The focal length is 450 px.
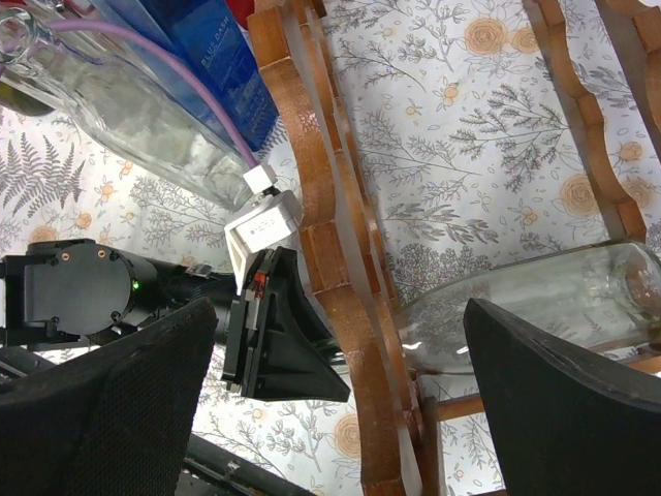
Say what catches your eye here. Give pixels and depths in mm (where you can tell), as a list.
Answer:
- reddish-brown wooden wine rack (313, 197): 189 mm
- clear glass wine bottle (543, 300)

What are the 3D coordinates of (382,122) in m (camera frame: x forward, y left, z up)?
(0.449, -0.053, 0.126)

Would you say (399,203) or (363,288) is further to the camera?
(399,203)

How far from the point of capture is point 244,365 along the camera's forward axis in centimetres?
34.7

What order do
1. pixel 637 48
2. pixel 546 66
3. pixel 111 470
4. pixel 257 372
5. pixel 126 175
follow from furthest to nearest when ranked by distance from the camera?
pixel 126 175, pixel 546 66, pixel 257 372, pixel 637 48, pixel 111 470

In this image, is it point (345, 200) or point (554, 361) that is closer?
point (554, 361)

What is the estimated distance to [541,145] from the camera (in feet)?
1.351

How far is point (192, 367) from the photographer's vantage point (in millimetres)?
127

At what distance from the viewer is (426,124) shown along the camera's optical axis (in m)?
0.439

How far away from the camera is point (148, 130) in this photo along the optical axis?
0.333m

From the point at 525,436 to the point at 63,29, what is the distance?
29.2cm

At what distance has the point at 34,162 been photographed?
1.752ft

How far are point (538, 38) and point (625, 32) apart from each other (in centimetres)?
15.3

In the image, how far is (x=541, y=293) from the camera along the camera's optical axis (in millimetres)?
337

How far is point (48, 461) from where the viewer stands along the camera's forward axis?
67mm

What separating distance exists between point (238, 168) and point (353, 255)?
295mm

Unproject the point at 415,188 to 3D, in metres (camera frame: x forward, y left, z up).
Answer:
(0.433, -0.083, 0.058)

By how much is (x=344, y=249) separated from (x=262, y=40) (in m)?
0.094
